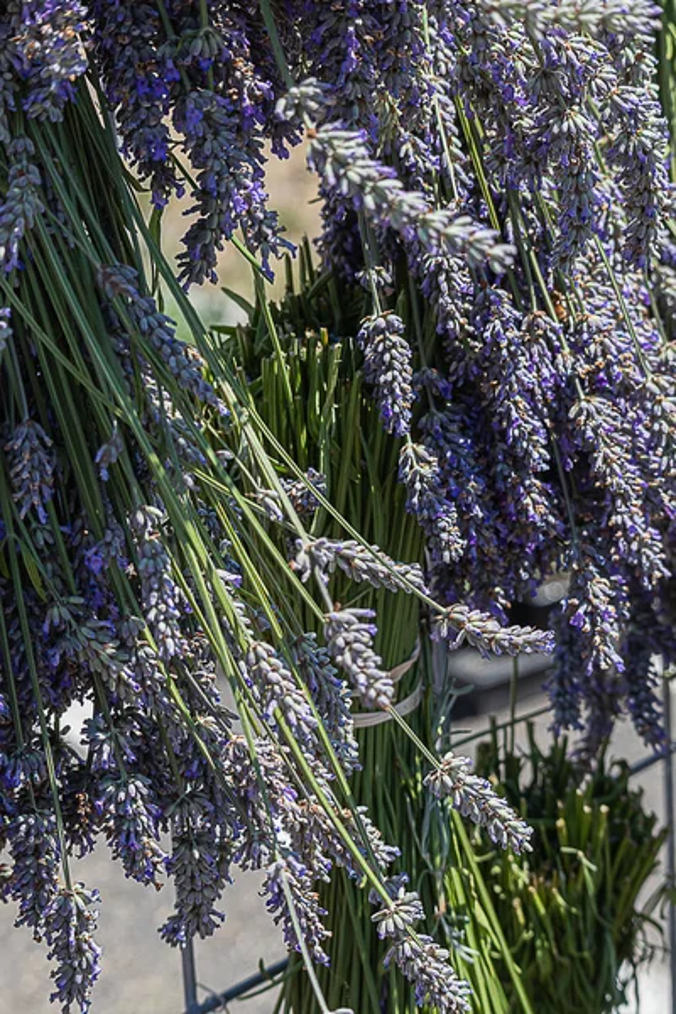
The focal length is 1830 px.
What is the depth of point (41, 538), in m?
0.750
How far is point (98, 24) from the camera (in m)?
0.733
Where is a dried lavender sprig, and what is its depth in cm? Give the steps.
Location: (399, 201)
Endpoints: (310, 144), (504, 269)
Size in the image = sqrt((504 - 310)^2 + (269 - 144)^2) = 231 px
True size ≈ 8.0 cm
Depth = focal length * true size / size in the image = 1830 * 8.0 / 231 = 63.4 cm
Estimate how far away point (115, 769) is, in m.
0.768
